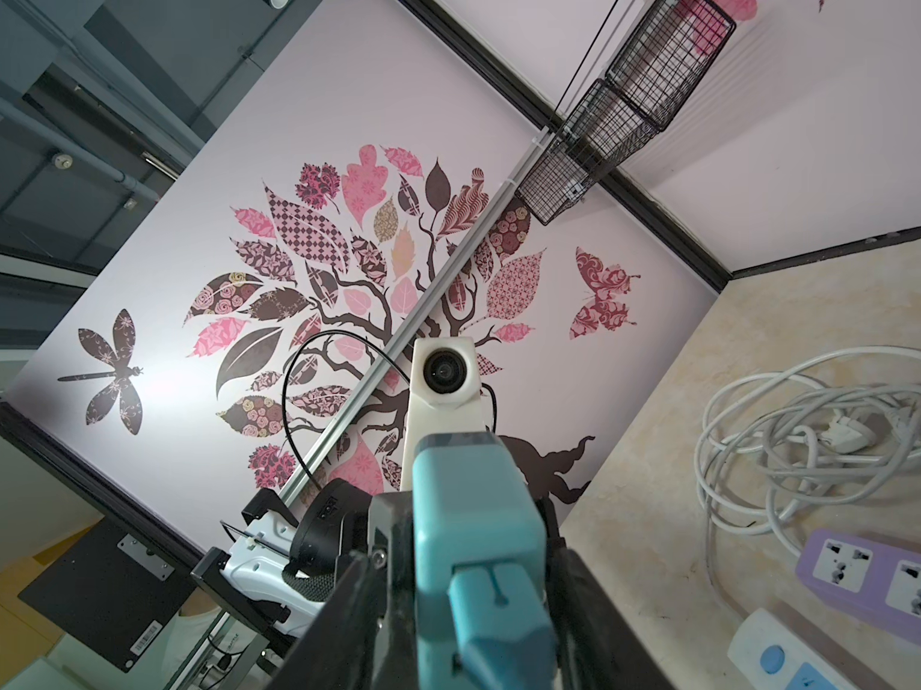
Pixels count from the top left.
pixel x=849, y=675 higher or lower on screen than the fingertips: lower
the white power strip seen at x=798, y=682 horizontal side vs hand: right
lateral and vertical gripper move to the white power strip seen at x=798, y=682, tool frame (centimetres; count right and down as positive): 25.0, 25.7
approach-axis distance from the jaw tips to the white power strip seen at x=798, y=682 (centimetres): 9.7
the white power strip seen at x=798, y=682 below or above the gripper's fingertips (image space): below
